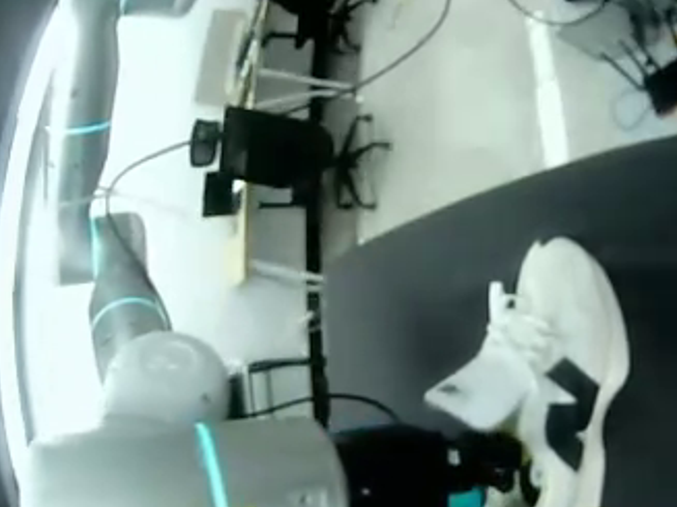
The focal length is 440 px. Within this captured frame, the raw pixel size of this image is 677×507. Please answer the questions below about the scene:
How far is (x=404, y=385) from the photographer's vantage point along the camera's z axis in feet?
2.307

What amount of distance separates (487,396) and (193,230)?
3.123 meters

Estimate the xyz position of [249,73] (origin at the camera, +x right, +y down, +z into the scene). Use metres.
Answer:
(-0.693, -1.344, 3.010)

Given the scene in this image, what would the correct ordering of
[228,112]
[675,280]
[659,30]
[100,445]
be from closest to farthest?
[100,445]
[675,280]
[659,30]
[228,112]

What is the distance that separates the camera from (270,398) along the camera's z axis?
3181mm

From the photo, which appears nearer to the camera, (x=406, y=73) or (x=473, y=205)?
(x=473, y=205)

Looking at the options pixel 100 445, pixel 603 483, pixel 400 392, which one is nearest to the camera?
pixel 100 445

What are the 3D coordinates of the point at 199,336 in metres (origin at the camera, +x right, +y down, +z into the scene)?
(-1.034, 0.560, 3.078)

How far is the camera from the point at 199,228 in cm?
320.2

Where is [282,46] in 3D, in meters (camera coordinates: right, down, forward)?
(-0.579, -1.910, 3.687)

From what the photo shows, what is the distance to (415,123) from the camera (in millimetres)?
2248

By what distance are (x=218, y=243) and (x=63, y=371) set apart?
1.524 m

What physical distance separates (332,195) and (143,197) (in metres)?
1.431

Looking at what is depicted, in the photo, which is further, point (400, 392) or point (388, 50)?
point (388, 50)

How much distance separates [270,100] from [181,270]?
1378 mm

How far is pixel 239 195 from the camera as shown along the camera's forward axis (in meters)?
2.922

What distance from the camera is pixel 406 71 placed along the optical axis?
93.72 inches

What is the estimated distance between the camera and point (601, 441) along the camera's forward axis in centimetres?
33.0

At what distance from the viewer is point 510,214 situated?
0.485 metres

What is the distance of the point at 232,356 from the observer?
3.138m

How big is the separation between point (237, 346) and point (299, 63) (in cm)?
250.3

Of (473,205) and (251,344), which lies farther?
(251,344)

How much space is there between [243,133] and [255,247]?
120.9cm
